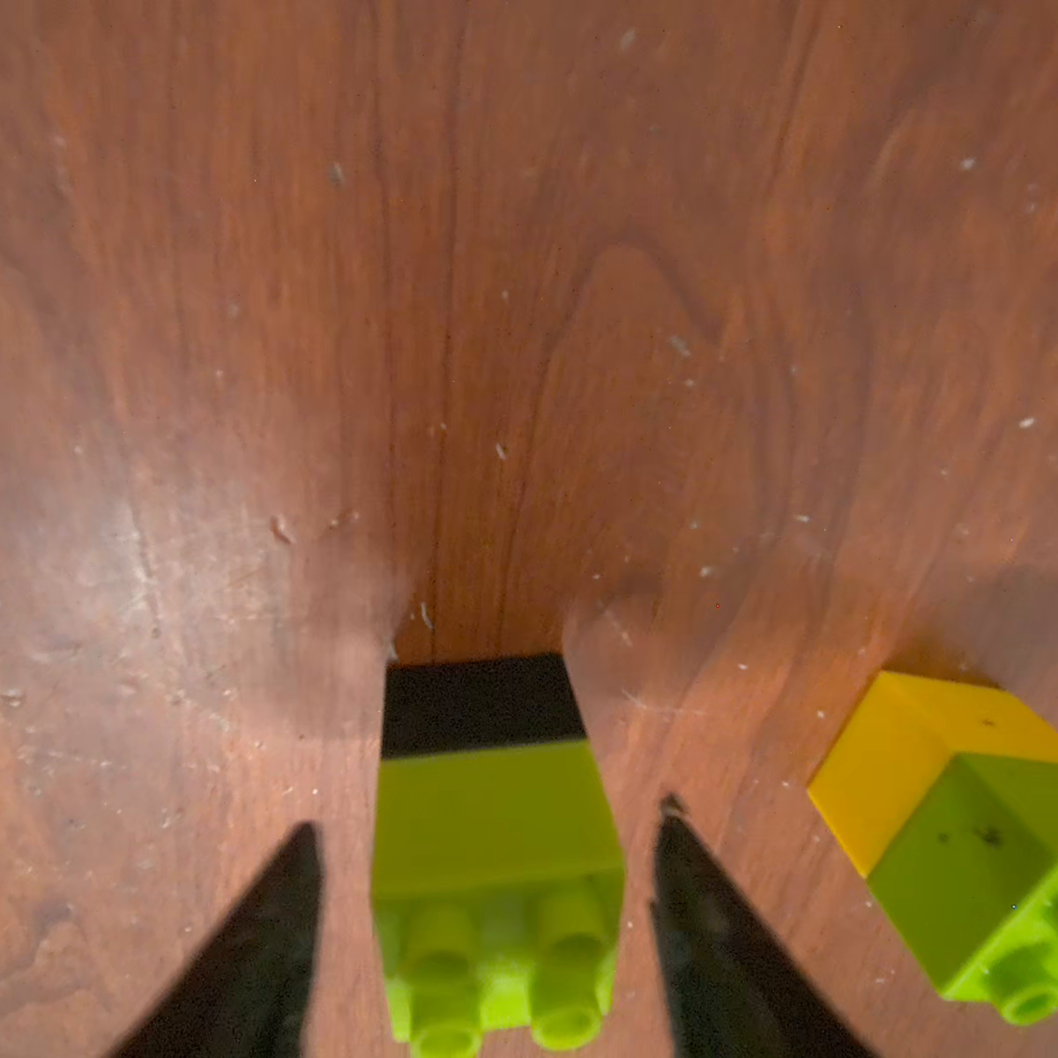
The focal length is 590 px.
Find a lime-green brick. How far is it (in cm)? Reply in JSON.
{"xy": [496, 868], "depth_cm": 7.2}
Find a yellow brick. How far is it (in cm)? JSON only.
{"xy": [920, 721], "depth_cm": 10.7}
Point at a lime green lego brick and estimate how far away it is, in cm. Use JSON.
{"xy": [1037, 883], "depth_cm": 8.5}
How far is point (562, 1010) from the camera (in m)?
0.076
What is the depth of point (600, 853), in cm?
7.4
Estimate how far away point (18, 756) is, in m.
0.101
